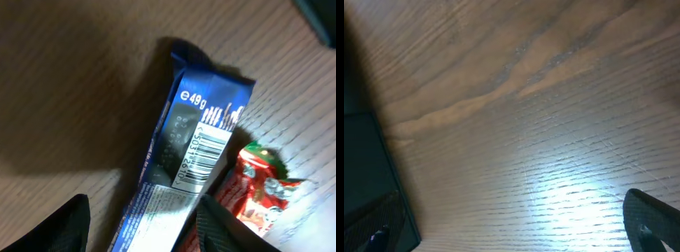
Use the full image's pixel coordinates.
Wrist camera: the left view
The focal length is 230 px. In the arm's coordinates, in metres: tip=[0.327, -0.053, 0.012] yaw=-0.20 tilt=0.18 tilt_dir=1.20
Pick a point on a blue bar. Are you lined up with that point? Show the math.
Blue bar: pixel (192, 151)
Going straight down, the gripper lands at: (139, 201)
Gap right in the image ≈ 0.022 m
Gap up in the image ≈ 0.023 m
Image right, in the arm's axes = (cos(yaw), sin(yaw)) = (cos(-0.20), sin(-0.20)) = (0.980, -0.199)
Image up, in the arm's axes = (-sin(yaw), cos(yaw)) = (0.199, 0.980)
Move = gap right × image right + gap up × image up = 0.022 × (0.980, -0.199) + 0.023 × (0.199, 0.980) = (0.026, 0.018) m
Target = tip + move = (0.327, -0.053) + (0.026, 0.018) = (0.353, -0.035) m
Distance to move = √(0.026² + 0.018²) = 0.032 m
Lined up (within 0.02 m)? 0.032 ≥ 0.02, so no
